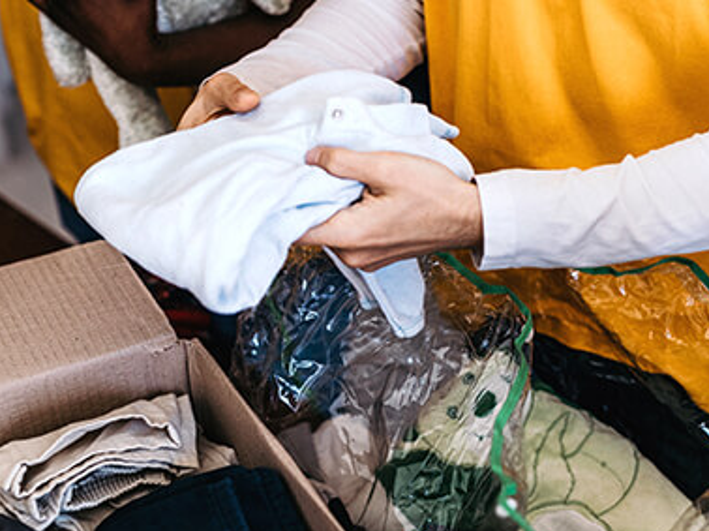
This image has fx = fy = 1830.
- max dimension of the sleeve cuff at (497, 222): 0.08 m
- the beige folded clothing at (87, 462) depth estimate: 1.65 m
